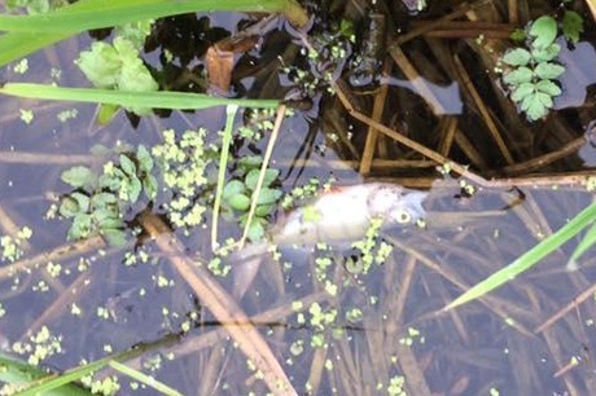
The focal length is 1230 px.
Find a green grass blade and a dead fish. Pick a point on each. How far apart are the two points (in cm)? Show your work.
Green grass blade: at (99, 16), depth ≈ 52.5 cm
Dead fish: at (329, 224), depth ≈ 69.6 cm
Gap across the image ≈ 13.4 cm
Depth gap = 69.6 − 52.5 = 17.1 cm
Distance = √(gap across the image² + depth gap²) = √(13.4² + 17.1²) = 21.7 cm
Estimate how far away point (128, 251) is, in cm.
71.7
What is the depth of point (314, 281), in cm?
70.6
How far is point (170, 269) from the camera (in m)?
0.71
